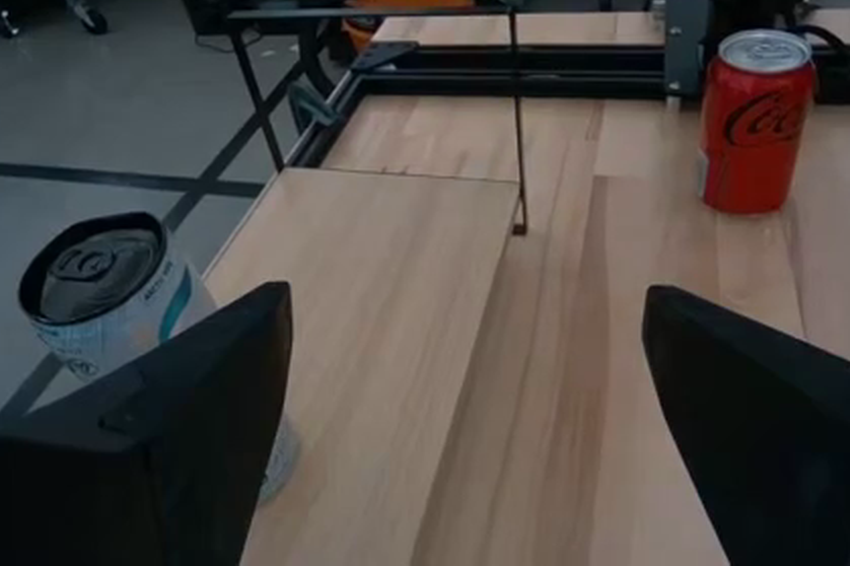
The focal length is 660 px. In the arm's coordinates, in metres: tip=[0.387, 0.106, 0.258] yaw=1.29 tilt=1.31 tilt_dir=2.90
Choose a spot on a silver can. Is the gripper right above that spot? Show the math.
Silver can: pixel (106, 303)
Spot straight below the gripper: below the image
Gap right in the image ≈ -0.130 m
Gap up in the image ≈ 0.085 m
Image right, in the arm's axes = (cos(yaw), sin(yaw)) = (cos(1.29), sin(1.29)) = (0.277, 0.961)
Image up, in the arm's axes = (-sin(yaw), cos(yaw)) = (-0.961, 0.277)
Move = gap right × image right + gap up × image up = -0.130 × (0.277, 0.961) + 0.085 × (-0.961, 0.277) = (-0.118, -0.101) m
New position = tip + move = (0.387, 0.106) + (-0.118, -0.101) = (0.269, 0.005) m
Length of the move = √((-0.118)² + (-0.101)²) = 0.155 m
Lined up (within 0.02 m)? 0.155 ≥ 0.02, so no
